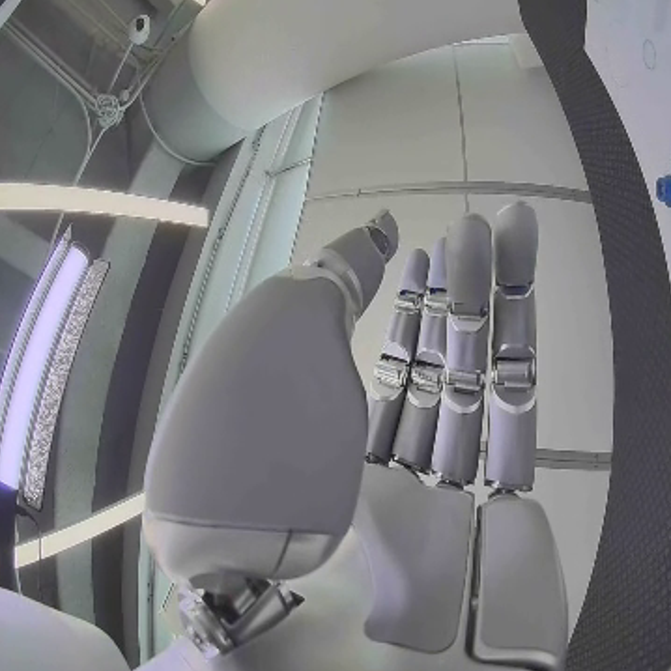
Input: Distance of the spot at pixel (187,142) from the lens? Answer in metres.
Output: Estimated at 1.49 m.
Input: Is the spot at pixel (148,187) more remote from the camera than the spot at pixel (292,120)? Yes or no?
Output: no
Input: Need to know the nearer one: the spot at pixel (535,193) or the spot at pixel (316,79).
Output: the spot at pixel (535,193)
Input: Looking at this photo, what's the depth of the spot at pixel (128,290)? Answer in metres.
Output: Roughly 1.41 m from the viewpoint.
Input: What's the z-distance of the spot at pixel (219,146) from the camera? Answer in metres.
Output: Roughly 1.62 m.
